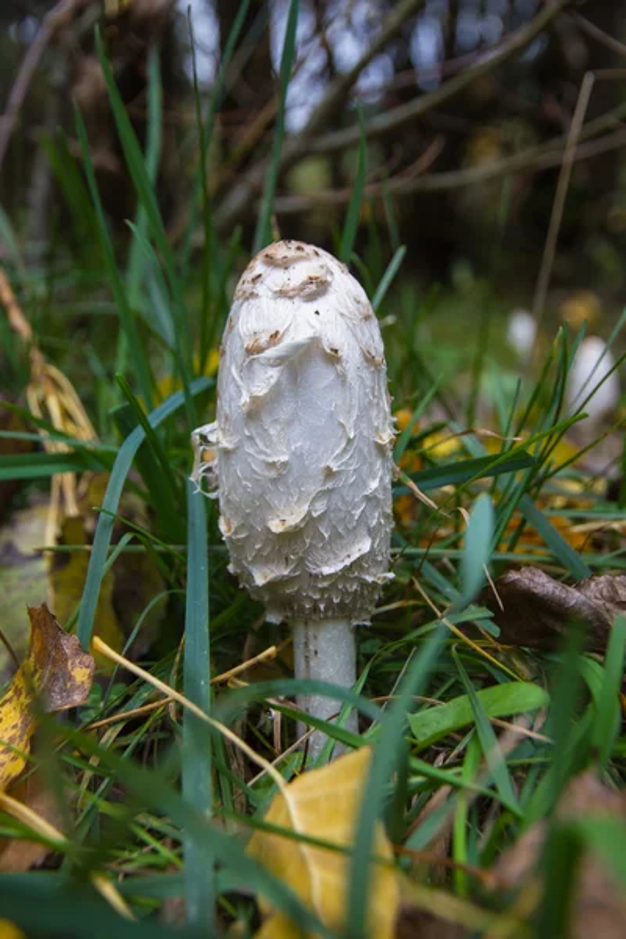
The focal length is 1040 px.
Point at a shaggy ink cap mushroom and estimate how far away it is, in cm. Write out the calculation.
Pixel: (305, 443)
Edges: (291, 241), (334, 706)
Apparent size = √((334 − 291)² + (706 − 241)²) = 467 px
True size ≈ 12.6 cm
Depth = focal length × true size ÷ apparent size = 1040 × 12.6 ÷ 467 = 28.1 cm
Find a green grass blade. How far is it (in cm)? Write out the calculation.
Pixel: (193, 725)
Edges: (190, 481), (199, 925)
Apparent size = √((199 − 190)² + (925 − 481)²) = 444 px
True size ≈ 10.1 cm
Depth = focal length × true size ÷ apparent size = 1040 × 10.1 ÷ 444 = 23.7 cm
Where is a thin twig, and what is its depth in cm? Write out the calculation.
Pixel: (561, 197)
Edges: (529, 357), (589, 72)
Apparent size = √((589 − 529)² + (357 − 72)²) = 291 px
True size ≈ 12.2 cm
Depth = focal length × true size ÷ apparent size = 1040 × 12.2 ÷ 291 = 43.6 cm
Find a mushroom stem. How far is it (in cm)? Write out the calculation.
Pixel: (324, 665)
Edges: (318, 755), (323, 620)
Apparent size = √((323 − 318)² + (755 − 620)²) = 135 px
True size ≈ 4.0 cm
Depth = focal length × true size ÷ apparent size = 1040 × 4.0 ÷ 135 = 30.8 cm
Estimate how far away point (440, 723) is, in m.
0.27
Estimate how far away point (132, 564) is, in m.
0.36
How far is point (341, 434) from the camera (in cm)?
27.6
